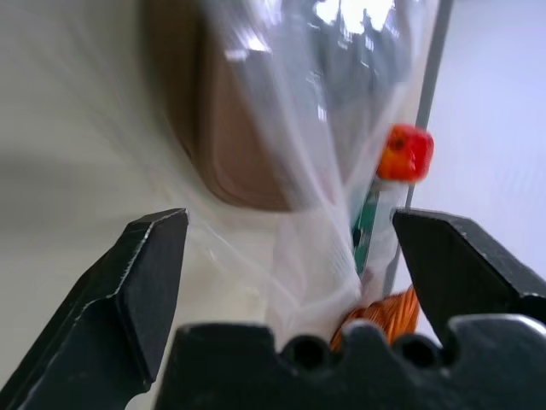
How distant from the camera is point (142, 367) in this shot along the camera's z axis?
6.7cm

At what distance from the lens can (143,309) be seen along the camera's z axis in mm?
66

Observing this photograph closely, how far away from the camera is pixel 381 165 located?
34.1 cm

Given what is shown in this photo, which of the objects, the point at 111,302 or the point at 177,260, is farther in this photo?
the point at 177,260

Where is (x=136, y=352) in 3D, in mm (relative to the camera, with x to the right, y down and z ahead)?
(-25, 28, 64)

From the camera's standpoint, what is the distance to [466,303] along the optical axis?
70mm

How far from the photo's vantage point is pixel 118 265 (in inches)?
2.53

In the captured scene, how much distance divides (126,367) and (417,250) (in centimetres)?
7.4

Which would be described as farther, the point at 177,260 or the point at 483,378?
the point at 177,260

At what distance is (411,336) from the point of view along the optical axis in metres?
0.055

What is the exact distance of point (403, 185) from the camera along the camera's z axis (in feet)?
1.191

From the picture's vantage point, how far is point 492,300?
0.062m

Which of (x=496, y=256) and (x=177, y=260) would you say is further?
(x=177, y=260)

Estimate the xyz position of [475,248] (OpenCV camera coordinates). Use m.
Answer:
(0.041, 0.009, 0.066)

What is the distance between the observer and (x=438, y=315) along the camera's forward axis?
0.079 meters

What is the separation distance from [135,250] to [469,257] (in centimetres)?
6.7

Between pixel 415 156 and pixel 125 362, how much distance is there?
1.085 feet

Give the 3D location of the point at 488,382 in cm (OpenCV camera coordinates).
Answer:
(2.9, 2.3, 4.4)

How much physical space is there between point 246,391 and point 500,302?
0.048m
